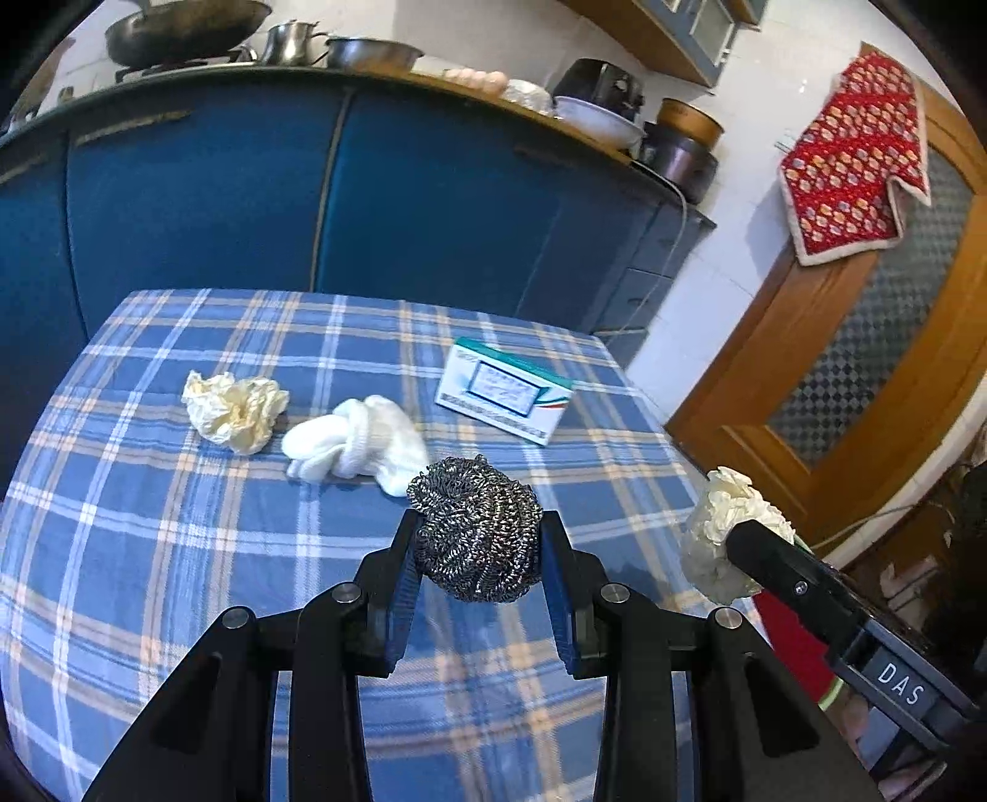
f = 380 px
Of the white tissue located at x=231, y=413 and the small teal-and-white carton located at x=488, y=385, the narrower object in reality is the white tissue.
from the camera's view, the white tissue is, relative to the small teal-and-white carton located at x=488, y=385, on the left.
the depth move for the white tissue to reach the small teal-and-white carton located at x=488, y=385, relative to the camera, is farther
